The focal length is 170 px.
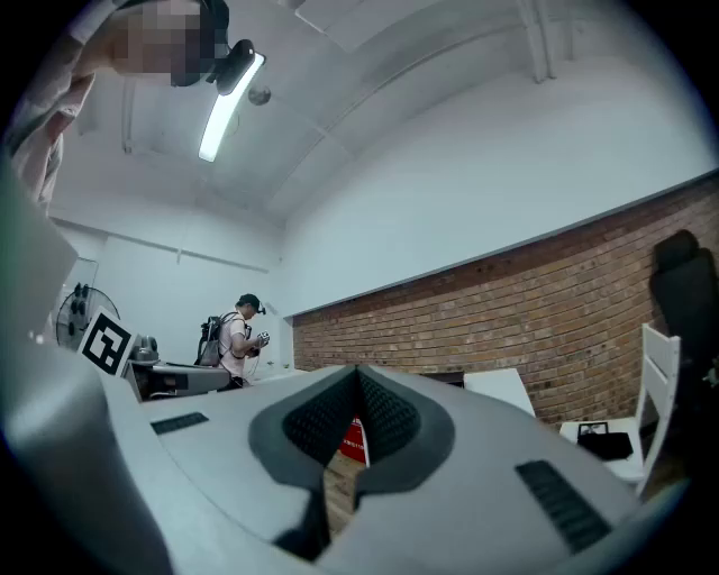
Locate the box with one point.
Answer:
(446, 379)

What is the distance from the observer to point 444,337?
102.0 cm

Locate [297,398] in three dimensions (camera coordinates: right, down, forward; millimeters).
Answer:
(-29, 52, 66)

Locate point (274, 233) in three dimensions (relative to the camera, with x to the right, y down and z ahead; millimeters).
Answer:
(-1452, -865, 2633)

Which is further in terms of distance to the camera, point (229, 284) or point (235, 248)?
point (235, 248)

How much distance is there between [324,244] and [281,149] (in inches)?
52.25

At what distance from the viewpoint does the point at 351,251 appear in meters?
1.542

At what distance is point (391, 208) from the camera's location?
1314 millimetres

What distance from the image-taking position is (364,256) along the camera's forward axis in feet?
4.657

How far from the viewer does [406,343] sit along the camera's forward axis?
3.895 ft

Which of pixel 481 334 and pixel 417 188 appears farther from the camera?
pixel 417 188

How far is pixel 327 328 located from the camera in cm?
178.9

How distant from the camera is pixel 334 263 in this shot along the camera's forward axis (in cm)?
166.9

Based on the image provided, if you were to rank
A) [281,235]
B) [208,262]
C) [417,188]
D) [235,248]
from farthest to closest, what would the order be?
1. [281,235]
2. [235,248]
3. [208,262]
4. [417,188]

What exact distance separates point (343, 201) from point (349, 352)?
1576 millimetres

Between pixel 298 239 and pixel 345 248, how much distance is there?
1072 millimetres

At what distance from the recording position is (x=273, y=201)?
237.0 centimetres

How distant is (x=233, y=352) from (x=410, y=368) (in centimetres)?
137.0
